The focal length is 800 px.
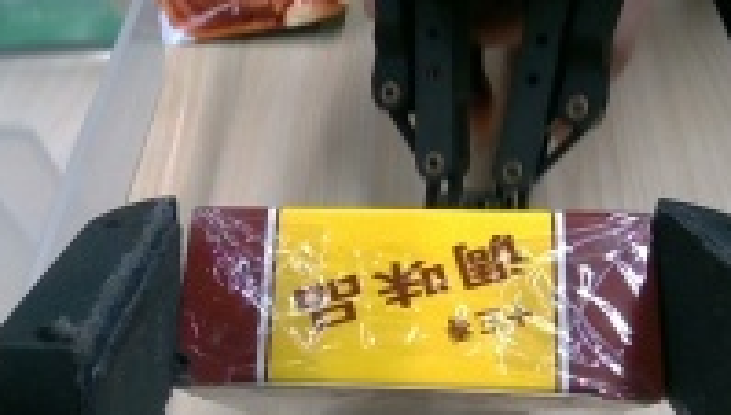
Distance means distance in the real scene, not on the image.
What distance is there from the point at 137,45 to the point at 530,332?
19.9 centimetres

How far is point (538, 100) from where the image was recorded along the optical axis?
196 mm

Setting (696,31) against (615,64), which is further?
(696,31)

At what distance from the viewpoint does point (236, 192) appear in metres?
0.267

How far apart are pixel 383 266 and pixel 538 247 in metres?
0.019

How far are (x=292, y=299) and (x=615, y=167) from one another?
19.3 centimetres

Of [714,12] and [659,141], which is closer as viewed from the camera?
[659,141]

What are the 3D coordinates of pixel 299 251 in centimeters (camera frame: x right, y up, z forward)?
(-0.8, -0.5, 9.9)

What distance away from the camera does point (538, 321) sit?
9.5 cm

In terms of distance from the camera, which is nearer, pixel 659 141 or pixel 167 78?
pixel 659 141

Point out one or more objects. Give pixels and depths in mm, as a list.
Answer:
- box (413, 299): 97 mm

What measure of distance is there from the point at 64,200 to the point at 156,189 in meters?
0.067

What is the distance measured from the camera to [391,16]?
8.15 inches

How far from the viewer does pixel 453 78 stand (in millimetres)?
206

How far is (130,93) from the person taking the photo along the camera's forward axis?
0.255 metres

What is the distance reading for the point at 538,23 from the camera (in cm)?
19.4

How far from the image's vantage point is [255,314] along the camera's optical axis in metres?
0.097

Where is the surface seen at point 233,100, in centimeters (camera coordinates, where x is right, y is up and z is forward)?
(-5.0, 4.0, 29.7)
